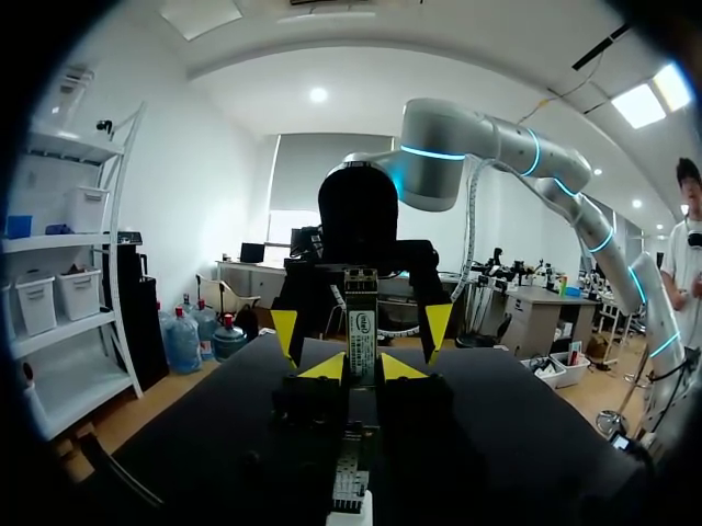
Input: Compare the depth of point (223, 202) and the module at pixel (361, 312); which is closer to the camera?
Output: the module at pixel (361, 312)
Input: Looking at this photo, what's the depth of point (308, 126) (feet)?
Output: 8.5 feet
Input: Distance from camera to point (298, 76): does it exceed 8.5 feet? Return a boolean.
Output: false
